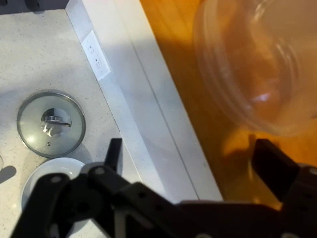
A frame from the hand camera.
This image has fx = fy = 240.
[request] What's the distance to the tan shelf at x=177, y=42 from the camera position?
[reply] That's 14.5 cm.
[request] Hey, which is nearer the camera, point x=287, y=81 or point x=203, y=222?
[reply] Point x=203, y=222 is closest.
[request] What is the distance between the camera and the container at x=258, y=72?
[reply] Roughly 15.1 cm from the viewpoint.
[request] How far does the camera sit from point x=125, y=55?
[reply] Roughly 15.6 cm from the viewpoint.
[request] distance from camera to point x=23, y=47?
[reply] Point x=23, y=47 sits about 61.8 cm away.
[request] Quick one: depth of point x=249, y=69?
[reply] The camera is 15.0 cm from point x=249, y=69.
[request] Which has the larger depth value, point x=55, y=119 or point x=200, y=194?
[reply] Point x=55, y=119 lies farther out.
